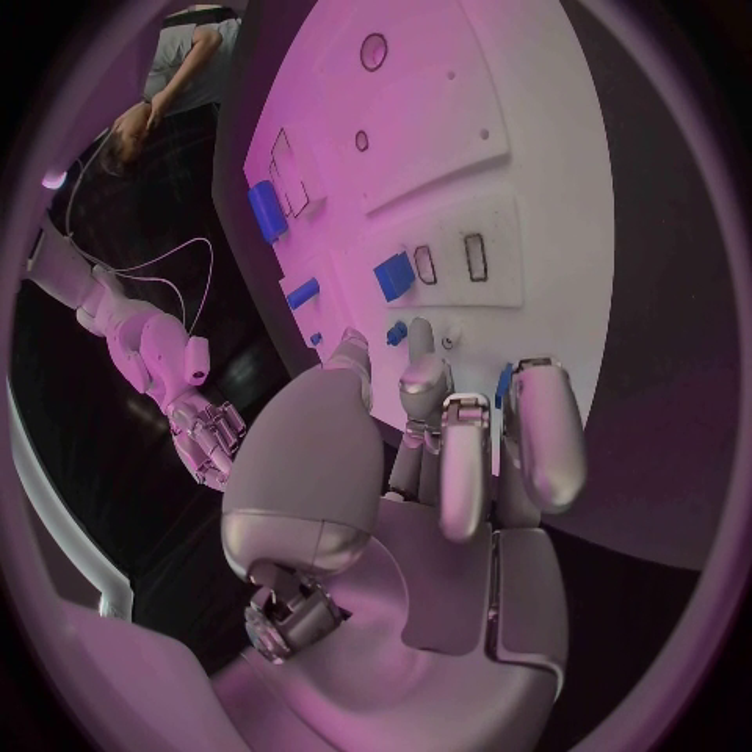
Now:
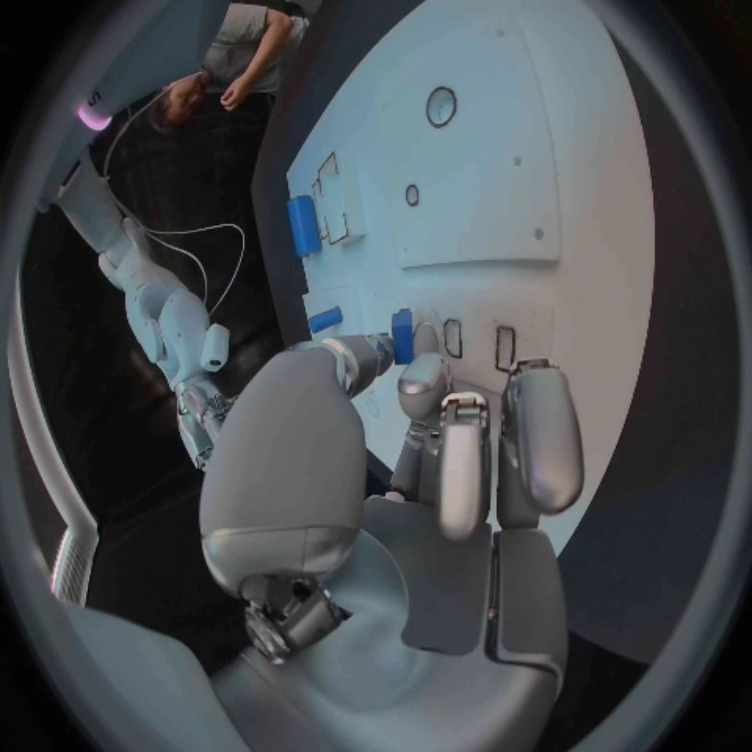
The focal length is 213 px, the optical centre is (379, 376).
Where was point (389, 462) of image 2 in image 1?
[390, 419]
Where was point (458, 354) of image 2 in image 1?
[432, 280]
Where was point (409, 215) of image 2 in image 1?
[362, 161]
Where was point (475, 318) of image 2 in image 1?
[442, 237]
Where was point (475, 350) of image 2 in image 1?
[448, 269]
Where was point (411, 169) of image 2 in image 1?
[356, 118]
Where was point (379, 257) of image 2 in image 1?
[343, 213]
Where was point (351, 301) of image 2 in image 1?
[325, 266]
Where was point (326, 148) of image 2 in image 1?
[275, 127]
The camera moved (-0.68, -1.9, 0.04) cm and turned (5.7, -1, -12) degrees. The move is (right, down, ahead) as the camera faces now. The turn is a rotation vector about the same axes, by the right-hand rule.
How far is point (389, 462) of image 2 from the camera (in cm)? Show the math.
Match in image 1: (390, 419)
Lens distortion: too large to triangulate
Estimated depth: about 30.9 cm
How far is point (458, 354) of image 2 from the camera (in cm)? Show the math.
Match in image 1: (432, 280)
Lens distortion: too large to triangulate
Estimated depth: about 14.2 cm
